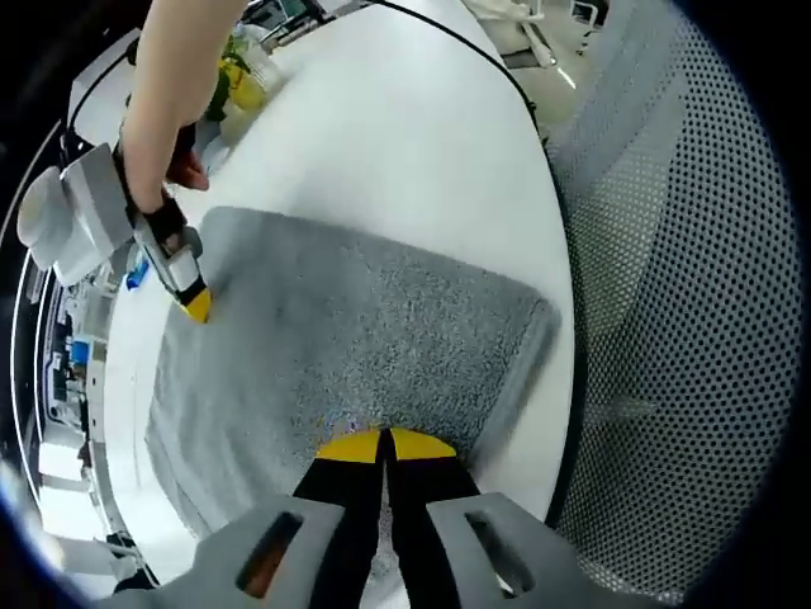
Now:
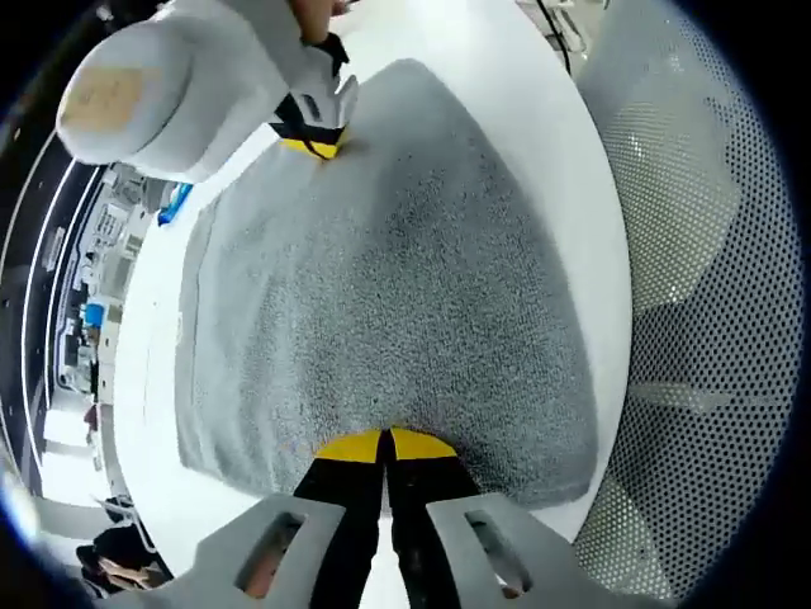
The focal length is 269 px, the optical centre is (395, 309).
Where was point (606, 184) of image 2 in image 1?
[561, 333]
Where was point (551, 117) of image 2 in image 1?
[504, 220]
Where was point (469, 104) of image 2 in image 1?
[402, 204]
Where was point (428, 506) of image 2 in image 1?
on the gripper
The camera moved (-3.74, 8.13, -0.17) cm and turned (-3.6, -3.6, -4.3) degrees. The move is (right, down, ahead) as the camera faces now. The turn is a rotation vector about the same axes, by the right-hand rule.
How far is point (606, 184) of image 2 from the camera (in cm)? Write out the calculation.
Same point in image 1: (561, 333)
Lens distortion: too large to triangulate
Estimated depth ≈ 10.4 cm
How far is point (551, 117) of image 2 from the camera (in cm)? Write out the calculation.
Same point in image 1: (504, 220)
Lens distortion: too large to triangulate
Estimated depth ≈ 12.6 cm
